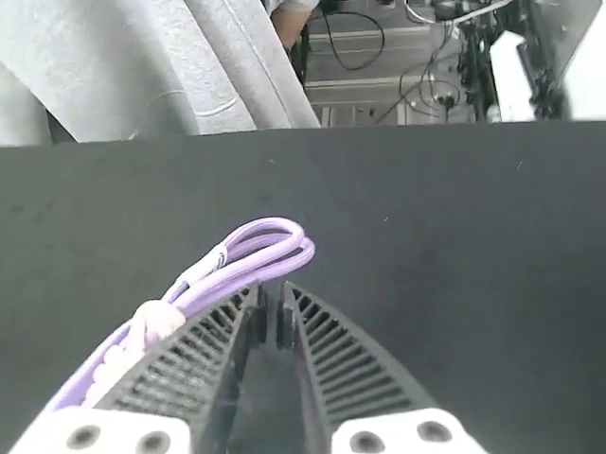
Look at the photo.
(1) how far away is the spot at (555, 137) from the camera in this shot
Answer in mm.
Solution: 380 millimeters
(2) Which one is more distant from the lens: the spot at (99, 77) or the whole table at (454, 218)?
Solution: The spot at (99, 77)
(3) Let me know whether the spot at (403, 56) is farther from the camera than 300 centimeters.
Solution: Nope
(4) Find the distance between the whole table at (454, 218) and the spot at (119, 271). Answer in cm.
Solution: 30.9 centimeters
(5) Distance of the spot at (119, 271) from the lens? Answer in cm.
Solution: 40.6 centimeters
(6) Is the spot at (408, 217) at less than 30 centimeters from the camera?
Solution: Nope
